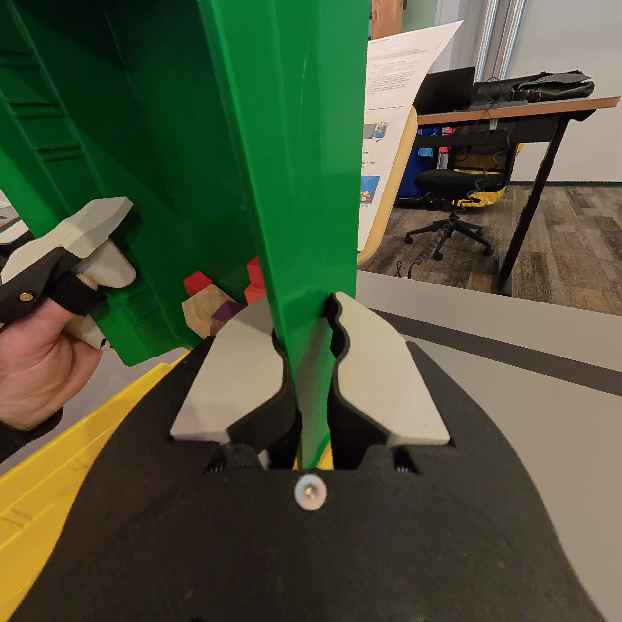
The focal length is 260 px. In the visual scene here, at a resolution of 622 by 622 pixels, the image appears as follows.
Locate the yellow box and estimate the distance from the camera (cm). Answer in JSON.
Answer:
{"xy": [46, 490], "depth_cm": 22.8}

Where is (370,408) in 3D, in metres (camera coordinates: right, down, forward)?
(0.016, 0.026, 0.069)

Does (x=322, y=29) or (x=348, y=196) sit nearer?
(x=322, y=29)

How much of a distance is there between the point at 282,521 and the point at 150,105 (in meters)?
0.255

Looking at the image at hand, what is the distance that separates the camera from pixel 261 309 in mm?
108

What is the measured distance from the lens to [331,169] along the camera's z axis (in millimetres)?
98

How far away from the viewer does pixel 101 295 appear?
0.203 metres

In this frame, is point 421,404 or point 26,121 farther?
point 26,121

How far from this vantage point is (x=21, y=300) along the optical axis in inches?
6.50

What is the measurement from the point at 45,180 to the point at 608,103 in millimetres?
1648

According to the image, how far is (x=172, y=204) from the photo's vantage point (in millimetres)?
229

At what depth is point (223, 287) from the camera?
0.784ft

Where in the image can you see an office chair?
[451,201]

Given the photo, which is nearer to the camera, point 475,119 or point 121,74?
point 121,74

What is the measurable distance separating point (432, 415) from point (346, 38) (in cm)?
12.0

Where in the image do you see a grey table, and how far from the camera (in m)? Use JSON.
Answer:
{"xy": [505, 405], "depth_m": 0.327}

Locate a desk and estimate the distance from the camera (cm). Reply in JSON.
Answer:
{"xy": [522, 109], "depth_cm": 108.1}

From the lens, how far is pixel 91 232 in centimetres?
18.1

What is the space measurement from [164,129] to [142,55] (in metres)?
0.039

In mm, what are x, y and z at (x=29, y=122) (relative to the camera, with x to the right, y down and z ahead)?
(-172, -115, 161)

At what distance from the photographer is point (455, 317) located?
1.538 feet
